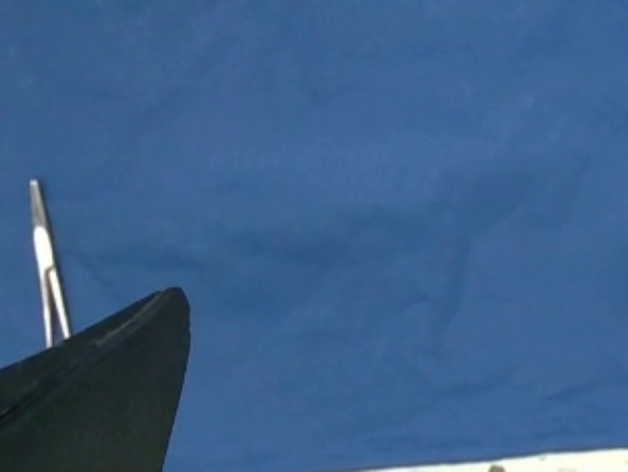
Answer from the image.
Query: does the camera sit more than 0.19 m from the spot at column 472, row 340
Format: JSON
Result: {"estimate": true}
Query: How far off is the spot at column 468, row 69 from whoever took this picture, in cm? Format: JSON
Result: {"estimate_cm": 35.9}
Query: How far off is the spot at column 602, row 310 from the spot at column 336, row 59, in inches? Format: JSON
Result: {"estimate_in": 6.9}
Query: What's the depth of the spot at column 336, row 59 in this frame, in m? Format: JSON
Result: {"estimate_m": 0.368}
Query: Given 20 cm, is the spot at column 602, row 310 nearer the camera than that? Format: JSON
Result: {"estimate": false}
